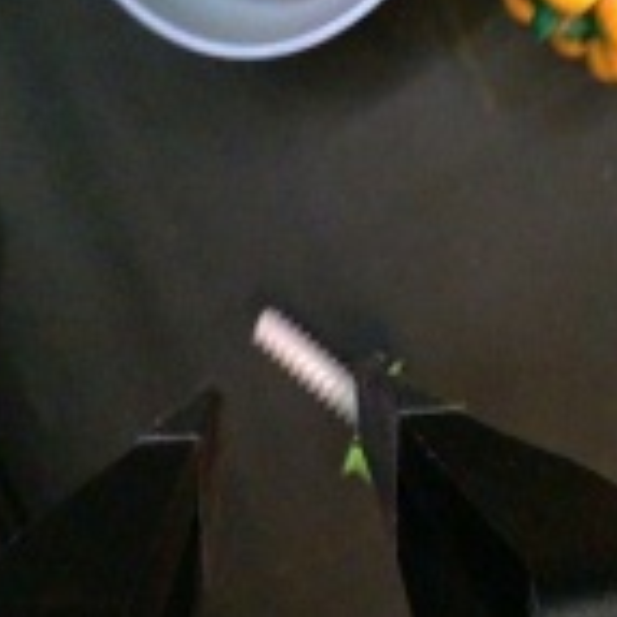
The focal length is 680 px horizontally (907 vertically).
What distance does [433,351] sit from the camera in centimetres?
24.6

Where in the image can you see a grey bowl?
[226, 15]

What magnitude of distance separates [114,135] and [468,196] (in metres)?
0.133

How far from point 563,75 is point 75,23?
0.172 metres

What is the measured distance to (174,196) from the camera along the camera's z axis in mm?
257

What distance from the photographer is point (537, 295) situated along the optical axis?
231mm

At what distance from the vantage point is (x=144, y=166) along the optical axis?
257mm

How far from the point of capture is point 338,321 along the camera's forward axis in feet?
0.827

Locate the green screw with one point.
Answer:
(334,394)

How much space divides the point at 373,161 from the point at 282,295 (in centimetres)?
5.1

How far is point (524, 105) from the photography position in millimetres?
217

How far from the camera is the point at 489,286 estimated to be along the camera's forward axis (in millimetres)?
235

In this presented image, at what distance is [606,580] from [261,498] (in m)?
0.216

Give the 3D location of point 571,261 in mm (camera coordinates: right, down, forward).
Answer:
(86, -12, 225)

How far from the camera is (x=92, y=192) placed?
26.5 centimetres

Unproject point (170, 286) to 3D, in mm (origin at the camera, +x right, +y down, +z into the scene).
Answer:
(-55, -6, 268)
